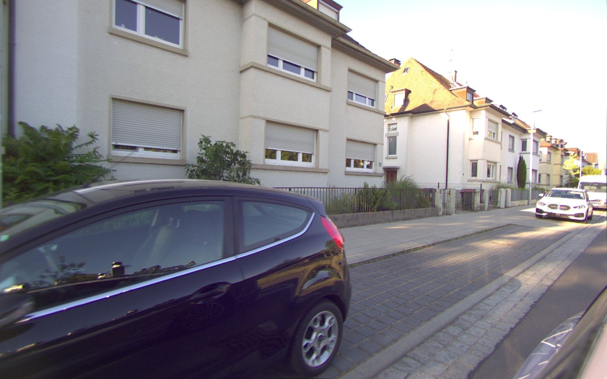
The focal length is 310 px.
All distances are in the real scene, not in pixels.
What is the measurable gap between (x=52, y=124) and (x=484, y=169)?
81.7 feet

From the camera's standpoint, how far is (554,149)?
44955mm

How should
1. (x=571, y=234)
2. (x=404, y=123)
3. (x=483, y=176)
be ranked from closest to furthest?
(x=571, y=234) < (x=483, y=176) < (x=404, y=123)

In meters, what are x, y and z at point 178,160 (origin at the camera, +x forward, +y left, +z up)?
(8.87, 3.42, 0.69)

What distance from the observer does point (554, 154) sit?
45.1 m

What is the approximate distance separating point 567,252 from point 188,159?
383 inches

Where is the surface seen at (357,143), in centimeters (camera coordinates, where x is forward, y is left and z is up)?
(1466, -271, 191)

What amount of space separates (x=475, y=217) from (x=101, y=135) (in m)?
13.3

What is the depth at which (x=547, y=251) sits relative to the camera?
7.15 metres

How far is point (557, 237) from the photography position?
9.00 metres

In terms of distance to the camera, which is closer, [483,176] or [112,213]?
[112,213]

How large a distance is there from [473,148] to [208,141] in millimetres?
21661

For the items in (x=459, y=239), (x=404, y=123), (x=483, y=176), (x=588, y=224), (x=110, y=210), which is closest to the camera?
(x=110, y=210)

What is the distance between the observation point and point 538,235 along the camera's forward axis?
925 centimetres

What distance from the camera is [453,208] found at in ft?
55.5

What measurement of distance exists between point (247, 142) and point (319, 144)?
3.01 m

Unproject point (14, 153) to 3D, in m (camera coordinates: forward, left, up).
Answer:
(6.42, 5.84, 0.65)

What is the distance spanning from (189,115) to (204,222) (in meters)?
6.67

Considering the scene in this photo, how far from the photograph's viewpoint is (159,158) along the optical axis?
8.52m

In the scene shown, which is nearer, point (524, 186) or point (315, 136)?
point (315, 136)

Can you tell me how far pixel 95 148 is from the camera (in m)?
7.59

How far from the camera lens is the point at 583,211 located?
1323 centimetres

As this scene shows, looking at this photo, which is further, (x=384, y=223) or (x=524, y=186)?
(x=524, y=186)
